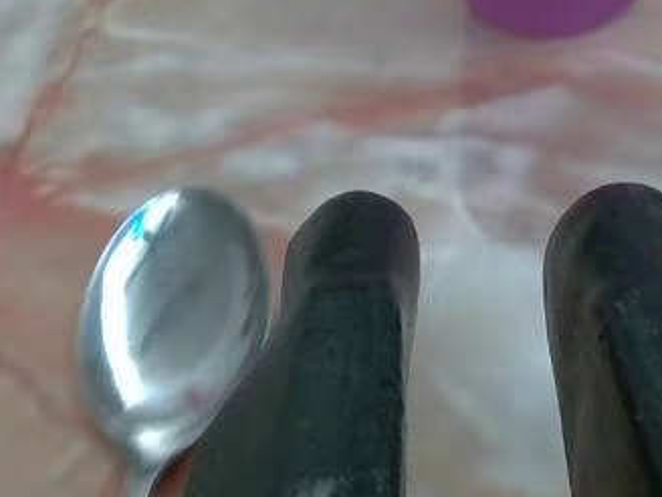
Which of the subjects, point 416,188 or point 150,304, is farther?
point 416,188

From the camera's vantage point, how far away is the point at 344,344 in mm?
71

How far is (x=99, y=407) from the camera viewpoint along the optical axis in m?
0.15

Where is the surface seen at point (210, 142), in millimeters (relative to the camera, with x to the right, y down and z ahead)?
(-29, -26, 201)

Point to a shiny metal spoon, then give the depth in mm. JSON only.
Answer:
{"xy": [164, 328], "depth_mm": 148}

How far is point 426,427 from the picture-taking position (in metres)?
0.14

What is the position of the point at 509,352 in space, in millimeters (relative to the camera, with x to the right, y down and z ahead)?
(32, 18, 142)

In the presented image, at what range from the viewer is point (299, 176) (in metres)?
0.18

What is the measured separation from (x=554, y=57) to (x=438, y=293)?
7.8 centimetres

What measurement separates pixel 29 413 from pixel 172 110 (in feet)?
0.29

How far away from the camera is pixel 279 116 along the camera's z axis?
0.20 meters

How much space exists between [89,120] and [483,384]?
0.13 m

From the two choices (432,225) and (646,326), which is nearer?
(646,326)

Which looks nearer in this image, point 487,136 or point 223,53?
point 487,136

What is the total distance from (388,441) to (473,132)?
5.12 inches

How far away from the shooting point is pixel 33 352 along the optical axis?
168 millimetres

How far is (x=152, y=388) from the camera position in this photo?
14.4 cm

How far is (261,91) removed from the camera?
0.21 meters
